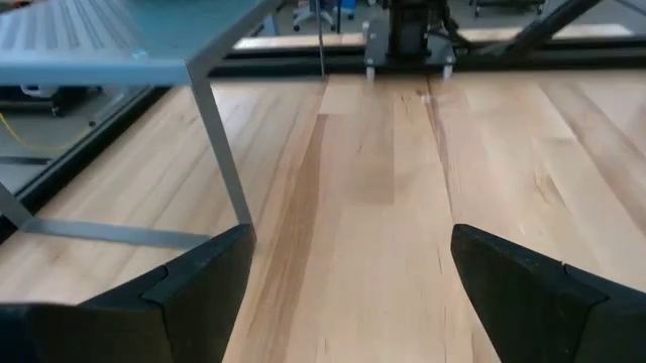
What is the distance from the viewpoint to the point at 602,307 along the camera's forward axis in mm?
57

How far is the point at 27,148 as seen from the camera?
206.8 centimetres

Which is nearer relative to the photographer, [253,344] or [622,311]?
[622,311]

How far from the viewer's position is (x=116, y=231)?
28.6 centimetres

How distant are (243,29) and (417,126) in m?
0.23

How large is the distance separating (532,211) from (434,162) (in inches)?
3.70

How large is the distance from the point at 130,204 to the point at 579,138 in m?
0.45

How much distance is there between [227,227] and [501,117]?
319mm

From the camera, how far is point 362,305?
218 mm

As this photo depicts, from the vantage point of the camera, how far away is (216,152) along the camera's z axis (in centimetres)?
19.0

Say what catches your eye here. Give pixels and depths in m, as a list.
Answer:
- stand [217,131]: 0.188 m

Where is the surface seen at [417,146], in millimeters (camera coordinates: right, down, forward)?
(96, -40, 343)

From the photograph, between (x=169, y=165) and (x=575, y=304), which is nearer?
(x=575, y=304)

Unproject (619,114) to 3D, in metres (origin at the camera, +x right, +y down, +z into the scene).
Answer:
(0.323, -0.077, 0.356)

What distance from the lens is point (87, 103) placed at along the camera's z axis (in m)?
2.51

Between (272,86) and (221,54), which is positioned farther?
(272,86)

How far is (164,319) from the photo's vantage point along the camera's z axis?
0.06 metres

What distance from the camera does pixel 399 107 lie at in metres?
0.41
